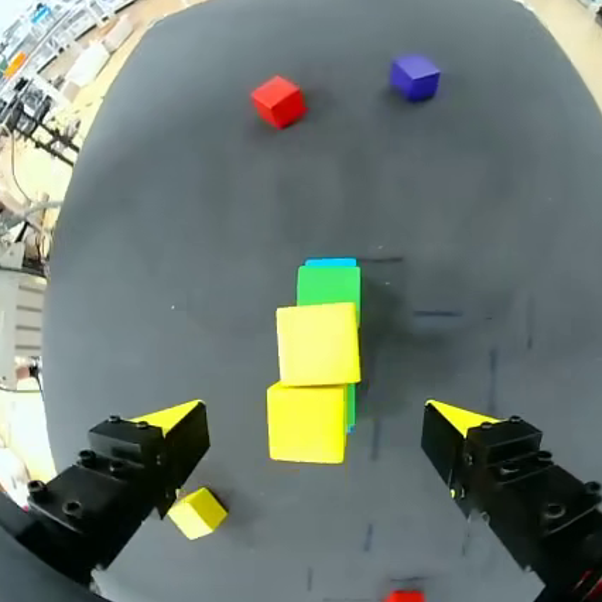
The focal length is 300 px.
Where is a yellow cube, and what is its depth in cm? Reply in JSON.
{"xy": [318, 335], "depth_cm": 11.1}
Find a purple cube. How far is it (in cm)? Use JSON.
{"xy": [416, 77], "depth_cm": 18.4}
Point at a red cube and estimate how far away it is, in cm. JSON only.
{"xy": [277, 99], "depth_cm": 19.6}
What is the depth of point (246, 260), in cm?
21.3
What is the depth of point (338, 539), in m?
0.178
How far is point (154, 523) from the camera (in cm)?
19.6
